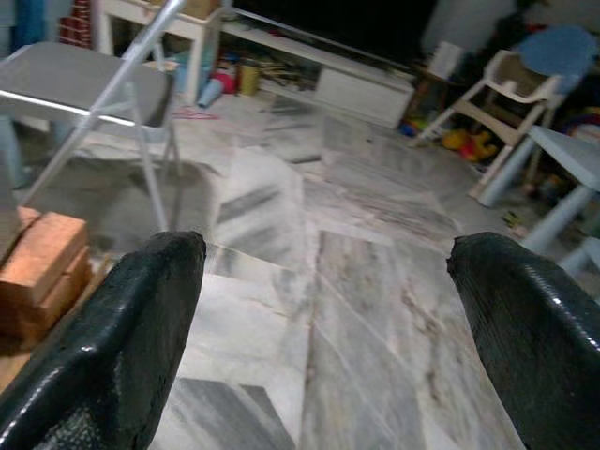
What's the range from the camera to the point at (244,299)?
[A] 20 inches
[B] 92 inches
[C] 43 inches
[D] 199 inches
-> C
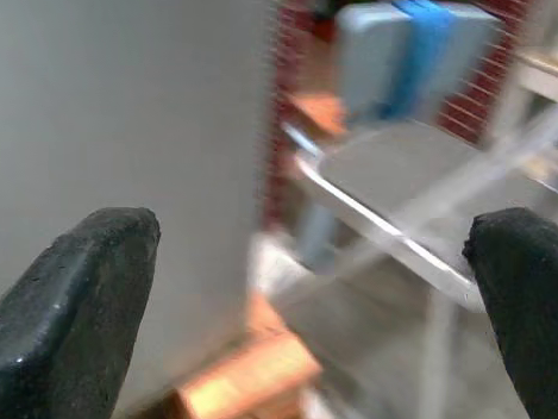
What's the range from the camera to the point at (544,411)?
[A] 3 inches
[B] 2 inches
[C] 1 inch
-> A
